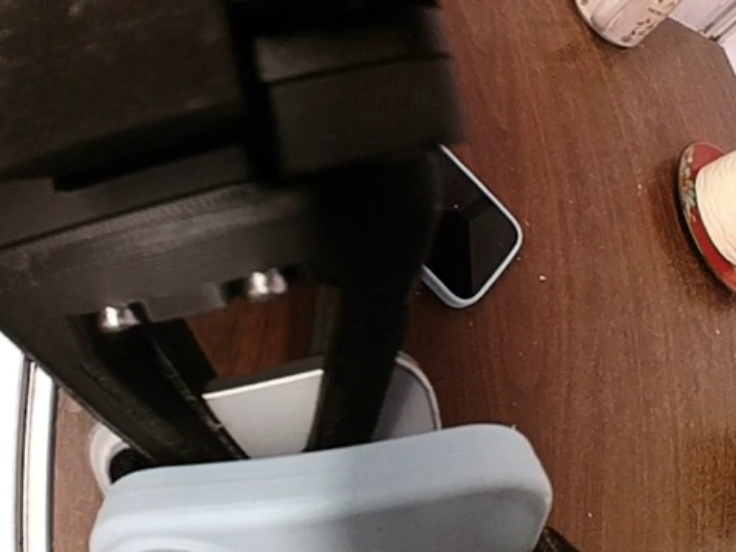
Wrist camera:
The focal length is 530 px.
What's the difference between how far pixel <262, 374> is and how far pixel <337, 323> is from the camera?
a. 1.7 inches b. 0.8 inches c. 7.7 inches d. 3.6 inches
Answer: b
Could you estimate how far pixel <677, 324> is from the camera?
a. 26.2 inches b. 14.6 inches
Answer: b
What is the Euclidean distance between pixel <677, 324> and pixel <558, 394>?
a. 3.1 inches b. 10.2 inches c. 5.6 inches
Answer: c
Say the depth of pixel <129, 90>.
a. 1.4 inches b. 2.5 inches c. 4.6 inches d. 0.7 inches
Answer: a
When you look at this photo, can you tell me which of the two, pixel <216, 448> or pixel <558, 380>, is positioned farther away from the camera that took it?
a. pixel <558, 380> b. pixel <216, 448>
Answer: a
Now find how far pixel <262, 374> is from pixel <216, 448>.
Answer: 0.6 inches
